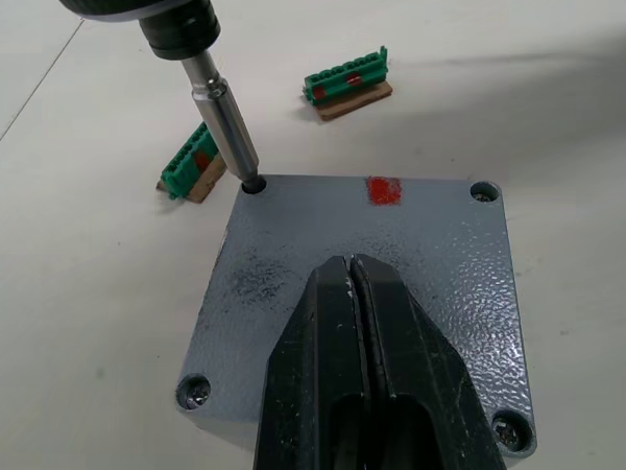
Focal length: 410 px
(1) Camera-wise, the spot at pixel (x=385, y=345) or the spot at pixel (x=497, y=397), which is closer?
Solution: spot at pixel (x=385, y=345)
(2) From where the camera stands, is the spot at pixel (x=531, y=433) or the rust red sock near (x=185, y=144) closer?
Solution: Not in frame.
